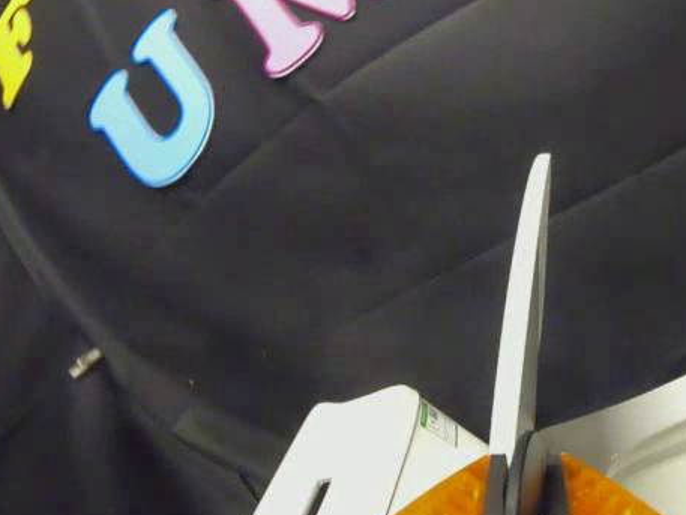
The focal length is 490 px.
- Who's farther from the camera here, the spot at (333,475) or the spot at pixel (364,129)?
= spot at pixel (364,129)
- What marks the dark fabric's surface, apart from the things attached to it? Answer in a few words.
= Creases and folds
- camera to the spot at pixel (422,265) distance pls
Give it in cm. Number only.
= 82.0
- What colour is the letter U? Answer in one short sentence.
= The letter U is light blue.
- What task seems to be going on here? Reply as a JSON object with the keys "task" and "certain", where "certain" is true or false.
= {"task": "unclear; the gripper is near a white boxy object in front of black cloth", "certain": false}
